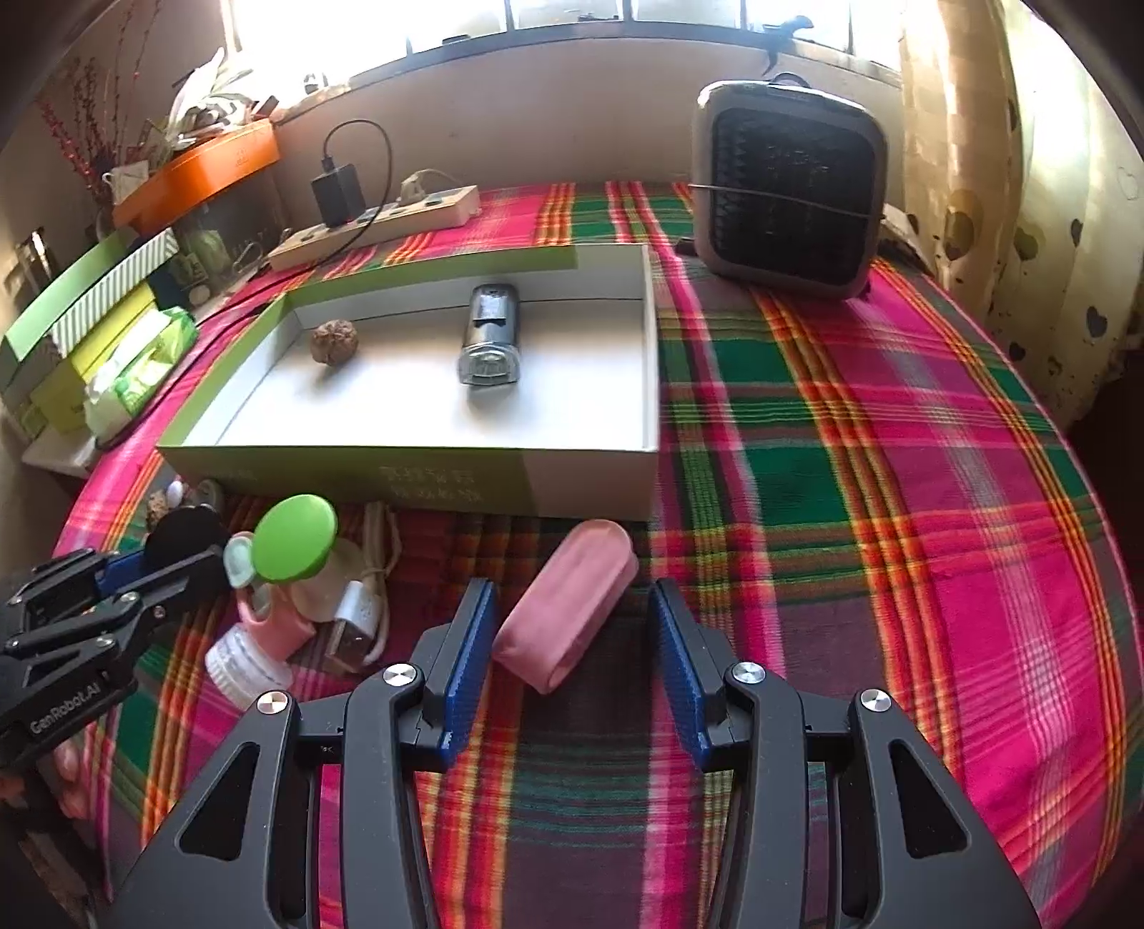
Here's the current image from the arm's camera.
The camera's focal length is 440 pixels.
Question: To bring the plaid cloth located at (x=871, y=507) to the middle of the view, should the image content be dragged right or left?
Answer: Left.

Question: To tow the plaid cloth located at (x=871, y=507) further from the centre of the photo, which side of it should the rope be tied to, left or right?
Answer: Right.

